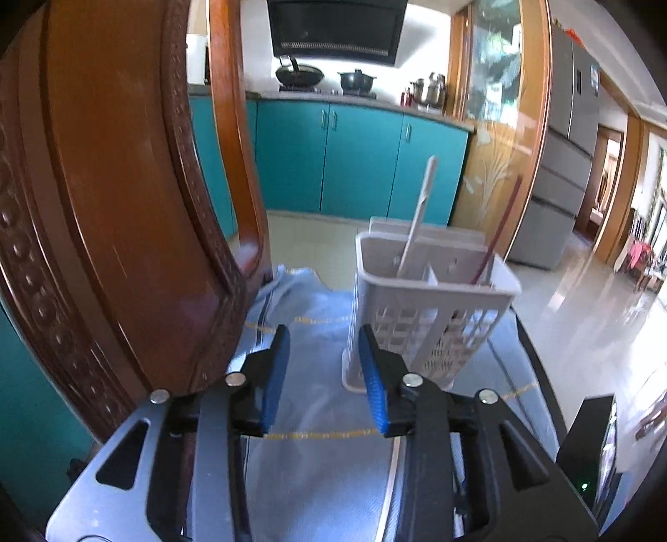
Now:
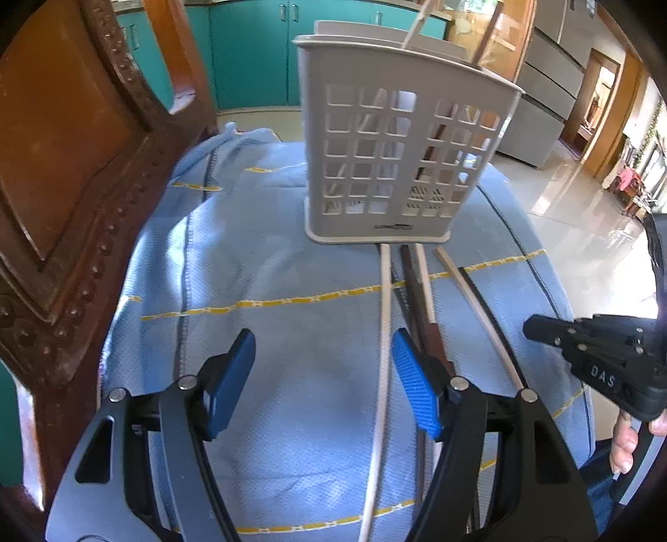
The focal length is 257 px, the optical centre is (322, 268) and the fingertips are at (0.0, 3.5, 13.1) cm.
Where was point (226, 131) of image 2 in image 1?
[279, 276]
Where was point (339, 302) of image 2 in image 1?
[363, 439]
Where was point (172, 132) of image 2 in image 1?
[244, 290]
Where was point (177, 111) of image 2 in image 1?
[246, 265]
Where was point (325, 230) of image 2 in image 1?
[357, 383]
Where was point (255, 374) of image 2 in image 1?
[299, 483]
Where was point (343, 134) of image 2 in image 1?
[383, 333]
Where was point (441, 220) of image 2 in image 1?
[446, 378]
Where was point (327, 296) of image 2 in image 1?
[355, 434]
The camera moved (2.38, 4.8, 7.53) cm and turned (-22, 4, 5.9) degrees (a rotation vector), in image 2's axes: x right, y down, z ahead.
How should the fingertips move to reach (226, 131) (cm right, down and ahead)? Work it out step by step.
Match in image 1: (279, 276)
Lens distortion: too large to triangulate
Depth ≈ 26.4 cm
Right of the camera ≈ -11.6 cm
Down from the camera ≈ -16.7 cm
From the fingertips = (right, down, depth) - fingertips = (-11.6, -16.7, 26.4) - (0.0, 3.5, 13.1) = (-11.6, -20.2, 13.3) cm
Would closing now pinch that exact spot? no
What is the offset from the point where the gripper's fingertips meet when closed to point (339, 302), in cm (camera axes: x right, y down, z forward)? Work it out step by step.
Match in image 1: (363, 439)
Lens distortion: too large to triangulate
Depth ≈ 18.3 cm
Right of the camera = (x - centre x) · depth / focal length = (339 - 322) · 18.3 / 257 = 1.2 cm
Down from the camera = (y - centre y) · depth / focal length = (302 - 268) · 18.3 / 257 = 2.4 cm
From the fingertips = (right, down, depth) - fingertips = (1.2, 2.4, 18.3) - (0.0, 3.5, 13.1) = (1.2, -1.1, 5.2) cm
Would closing now pinch that exact spot? no
